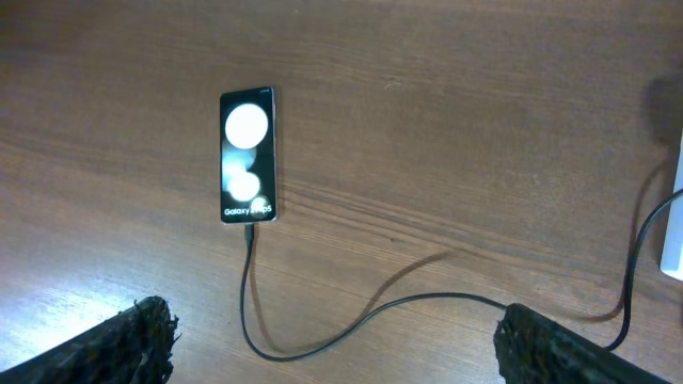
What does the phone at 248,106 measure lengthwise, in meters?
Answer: 0.164 meters.
